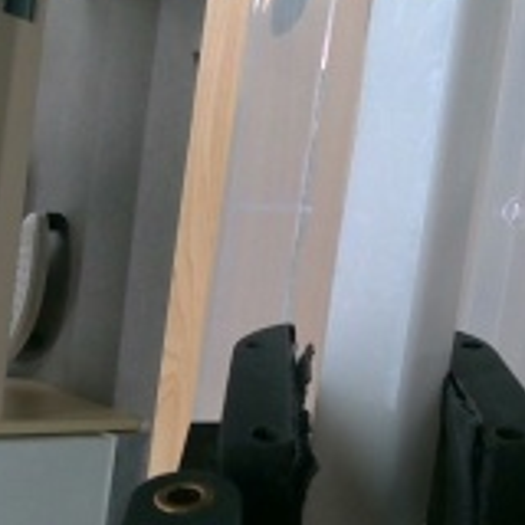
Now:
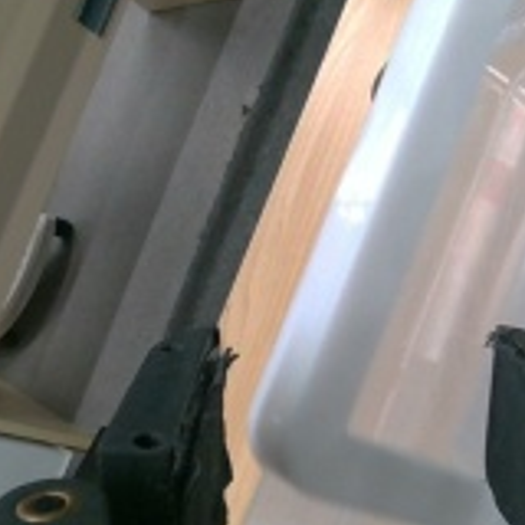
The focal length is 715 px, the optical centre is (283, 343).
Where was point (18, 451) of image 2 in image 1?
[66, 446]
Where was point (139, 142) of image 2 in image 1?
[104, 117]
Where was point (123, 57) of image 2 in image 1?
[67, 33]
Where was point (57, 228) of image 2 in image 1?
[50, 222]
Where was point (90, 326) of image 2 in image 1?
[104, 310]
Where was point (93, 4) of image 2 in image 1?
out of view
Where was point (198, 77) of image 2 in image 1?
[144, 34]
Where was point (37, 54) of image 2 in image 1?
out of view
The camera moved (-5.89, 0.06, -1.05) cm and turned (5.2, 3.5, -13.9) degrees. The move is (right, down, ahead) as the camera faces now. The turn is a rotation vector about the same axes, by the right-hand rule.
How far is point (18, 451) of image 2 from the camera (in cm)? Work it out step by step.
Same point in image 1: (66, 446)
Lens distortion: small
With the camera's turn undone = (66, 446) rotated by (-5.2, -3.5, 13.9) degrees = (-13, 453)
Disparity in x = -13 - 18 = -31 px
Pixels from centre = -13 - 283 = -296 px
Depth = (focal length * move right - pixels from centre * move ahead) / disparity = (715 * (-5.89) - (-296) * (-1.05)) / (-31) = (-4211.35 - 310.8) / (-31) = -4522.15 / (-31) = 145.9 cm
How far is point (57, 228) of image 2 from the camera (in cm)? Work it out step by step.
Same point in image 1: (50, 222)
Lens distortion: small
With the camera's turn undone = (50, 222) rotated by (-5.2, -3.5, 13.9) degrees = (34, 228)
Disparity in x = 34 - 57 = -23 px
Pixels from centre = 34 - 283 = -249 px
Depth = (focal length * move right - pixels from centre * move ahead) / disparity = (715 * (-5.89) - (-249) * (-1.05)) / (-23) = (-4211.35 - 261.45) / (-23) = -4472.8 / (-23) = 194.5 cm
